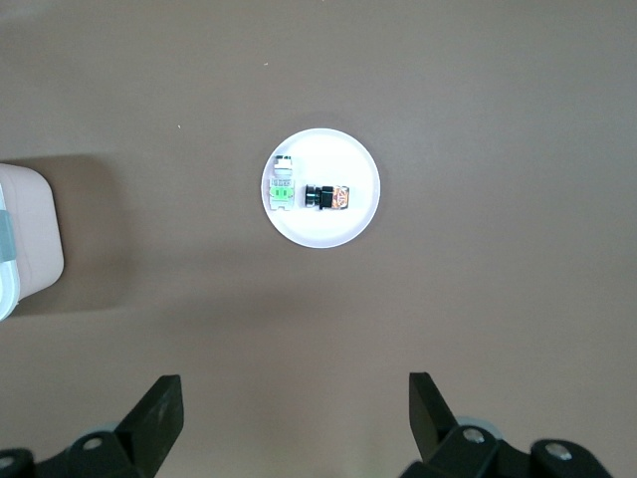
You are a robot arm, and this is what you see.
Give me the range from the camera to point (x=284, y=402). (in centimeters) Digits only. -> 66.5
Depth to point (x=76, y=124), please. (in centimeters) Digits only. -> 61.1
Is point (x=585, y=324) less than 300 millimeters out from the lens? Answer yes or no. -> No
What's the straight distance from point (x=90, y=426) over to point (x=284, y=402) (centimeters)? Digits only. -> 35.1
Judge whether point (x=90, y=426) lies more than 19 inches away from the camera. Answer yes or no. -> Yes
